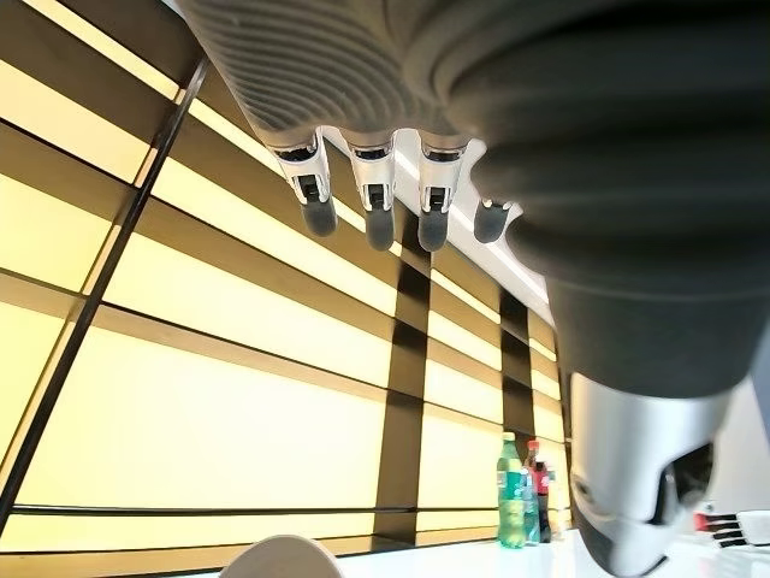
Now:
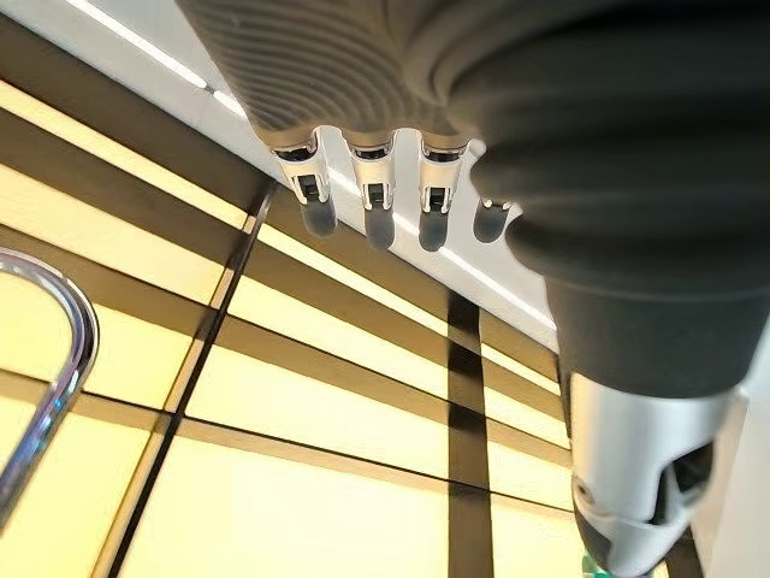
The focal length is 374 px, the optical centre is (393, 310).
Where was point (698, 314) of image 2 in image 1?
on the gripper
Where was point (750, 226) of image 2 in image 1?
on the gripper
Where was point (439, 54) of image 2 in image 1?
on the gripper
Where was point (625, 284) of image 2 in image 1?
on the gripper
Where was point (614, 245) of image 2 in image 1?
on the gripper
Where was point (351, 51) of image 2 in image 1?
on the gripper
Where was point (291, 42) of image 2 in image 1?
on the gripper
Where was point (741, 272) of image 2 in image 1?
on the gripper
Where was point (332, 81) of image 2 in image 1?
on the gripper
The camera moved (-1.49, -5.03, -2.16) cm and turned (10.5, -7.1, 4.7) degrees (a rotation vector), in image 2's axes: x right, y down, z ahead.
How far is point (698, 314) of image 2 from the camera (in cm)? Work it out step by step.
In image 1: it moves with the camera, so can't triangulate
Depth ≈ 6.4 cm
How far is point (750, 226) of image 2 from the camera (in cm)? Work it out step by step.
In image 1: it moves with the camera, so can't triangulate
Depth ≈ 5.5 cm
